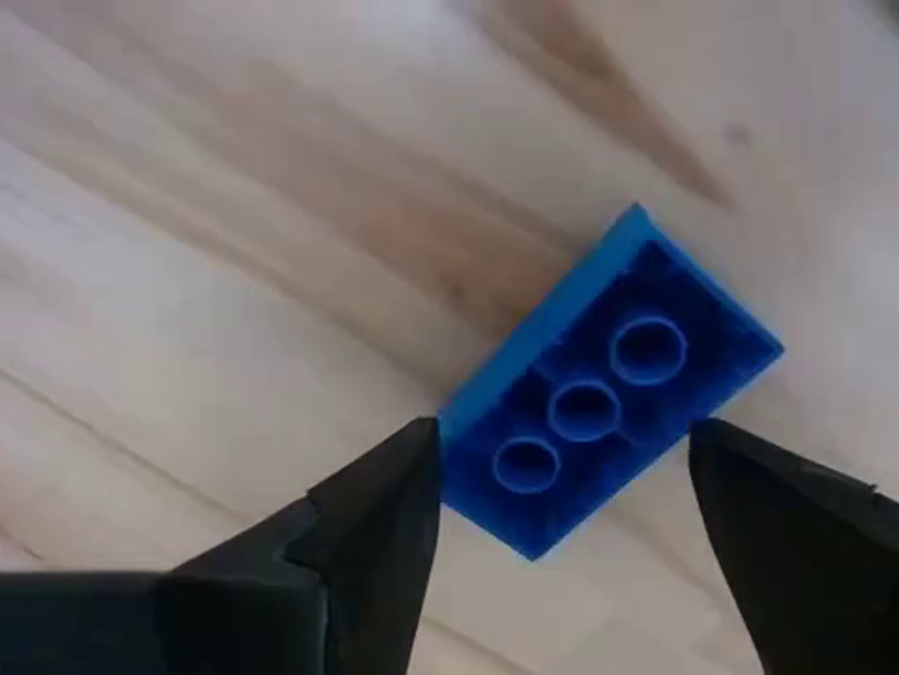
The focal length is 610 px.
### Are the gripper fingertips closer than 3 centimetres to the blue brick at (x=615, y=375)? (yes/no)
Yes.

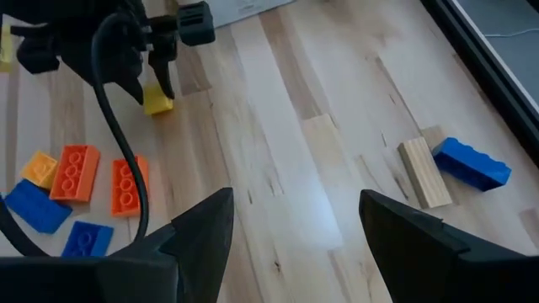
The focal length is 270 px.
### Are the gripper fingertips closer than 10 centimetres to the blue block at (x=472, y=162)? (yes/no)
No.

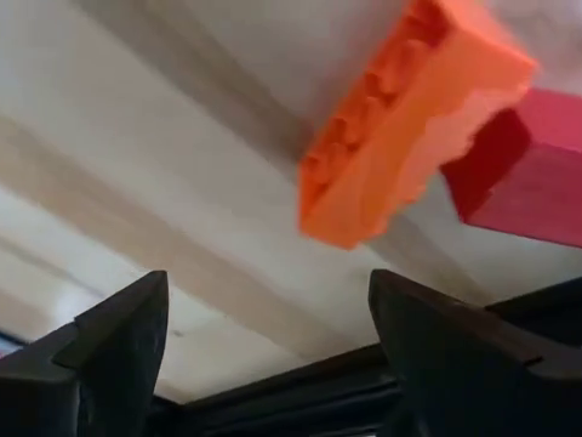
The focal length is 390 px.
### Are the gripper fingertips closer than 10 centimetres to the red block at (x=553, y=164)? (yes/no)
Yes.

